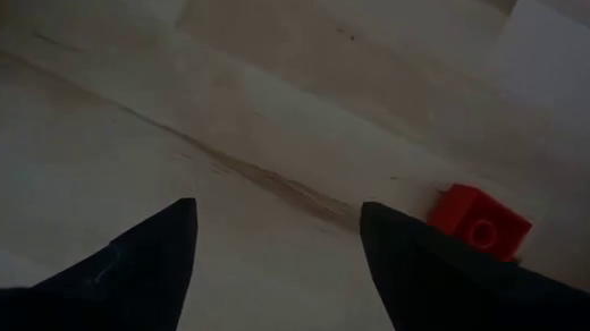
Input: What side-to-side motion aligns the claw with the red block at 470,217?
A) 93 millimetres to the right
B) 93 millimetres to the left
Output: A)
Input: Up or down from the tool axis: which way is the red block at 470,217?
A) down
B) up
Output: A)
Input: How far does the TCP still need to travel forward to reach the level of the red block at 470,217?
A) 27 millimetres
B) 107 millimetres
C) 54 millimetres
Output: C)
